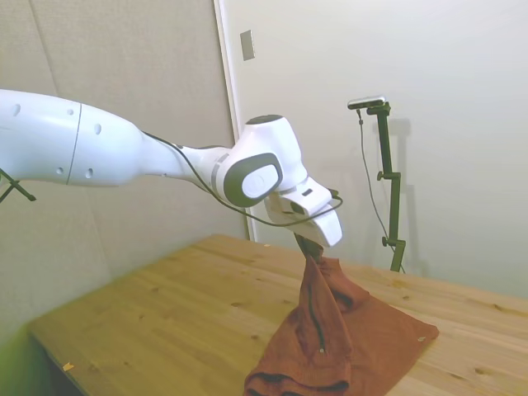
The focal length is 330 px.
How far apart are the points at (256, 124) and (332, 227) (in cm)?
22.8
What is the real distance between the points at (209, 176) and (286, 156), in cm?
14.3
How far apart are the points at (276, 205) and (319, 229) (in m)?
0.094
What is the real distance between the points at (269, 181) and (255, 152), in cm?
5.4
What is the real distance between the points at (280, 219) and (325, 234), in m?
0.146
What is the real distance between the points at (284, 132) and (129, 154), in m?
0.259
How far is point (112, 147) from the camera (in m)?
0.413
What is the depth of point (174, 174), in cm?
59.3
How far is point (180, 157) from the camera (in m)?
0.590
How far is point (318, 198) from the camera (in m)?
0.589
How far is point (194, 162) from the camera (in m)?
0.612
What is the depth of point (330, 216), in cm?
59.8
